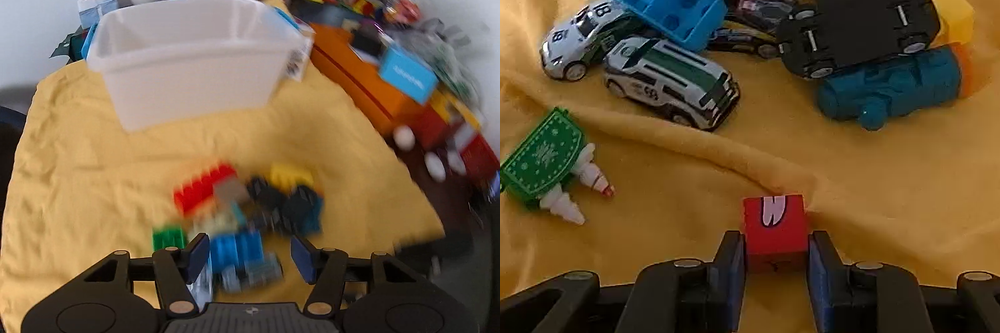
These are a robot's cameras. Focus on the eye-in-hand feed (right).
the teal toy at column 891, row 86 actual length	59 mm
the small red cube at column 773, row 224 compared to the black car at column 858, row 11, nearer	the small red cube
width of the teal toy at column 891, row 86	22 mm
